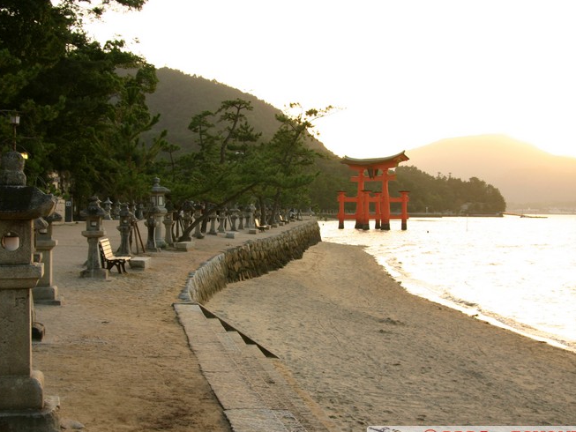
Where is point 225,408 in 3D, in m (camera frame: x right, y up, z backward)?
(-0.40, -1.23, -3.90)

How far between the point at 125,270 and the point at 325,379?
18.6 ft

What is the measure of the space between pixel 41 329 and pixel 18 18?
62.8 ft

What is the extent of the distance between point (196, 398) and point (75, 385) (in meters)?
0.90

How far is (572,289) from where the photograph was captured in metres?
20.0

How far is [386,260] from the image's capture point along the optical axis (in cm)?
2879

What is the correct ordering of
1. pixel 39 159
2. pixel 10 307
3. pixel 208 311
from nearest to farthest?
pixel 10 307, pixel 208 311, pixel 39 159

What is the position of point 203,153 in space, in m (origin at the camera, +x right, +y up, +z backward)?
(-4.95, 3.63, -35.83)

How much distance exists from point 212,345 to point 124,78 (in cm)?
2807

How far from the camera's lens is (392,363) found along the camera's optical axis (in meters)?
7.80

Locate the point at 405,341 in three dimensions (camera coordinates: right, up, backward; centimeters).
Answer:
(181, -194, -948)

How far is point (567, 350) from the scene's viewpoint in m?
10.1

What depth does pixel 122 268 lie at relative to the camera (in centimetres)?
1096

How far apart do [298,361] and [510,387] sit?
2.53 meters

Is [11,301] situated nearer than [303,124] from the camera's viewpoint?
Yes

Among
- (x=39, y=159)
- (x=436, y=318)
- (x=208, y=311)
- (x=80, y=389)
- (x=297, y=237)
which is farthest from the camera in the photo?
(x=297, y=237)

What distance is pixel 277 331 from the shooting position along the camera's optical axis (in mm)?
9132

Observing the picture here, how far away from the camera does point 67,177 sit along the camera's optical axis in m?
30.2

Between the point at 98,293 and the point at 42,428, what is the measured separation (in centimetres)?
548

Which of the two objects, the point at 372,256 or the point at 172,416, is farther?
the point at 372,256

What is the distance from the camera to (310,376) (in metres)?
6.62

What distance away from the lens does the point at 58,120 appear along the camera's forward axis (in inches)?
1008

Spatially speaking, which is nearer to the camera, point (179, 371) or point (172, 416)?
point (172, 416)
